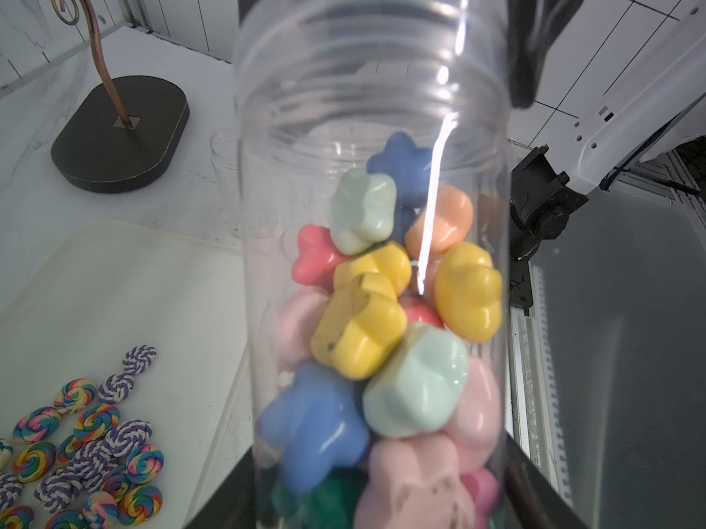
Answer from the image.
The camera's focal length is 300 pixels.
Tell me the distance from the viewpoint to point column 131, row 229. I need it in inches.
14.6in
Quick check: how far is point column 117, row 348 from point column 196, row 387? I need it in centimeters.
8.2cm
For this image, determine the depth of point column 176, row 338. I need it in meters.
0.316m
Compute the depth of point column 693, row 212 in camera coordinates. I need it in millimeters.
610mm
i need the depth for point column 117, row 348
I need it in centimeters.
30.3cm
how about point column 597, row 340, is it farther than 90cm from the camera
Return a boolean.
false
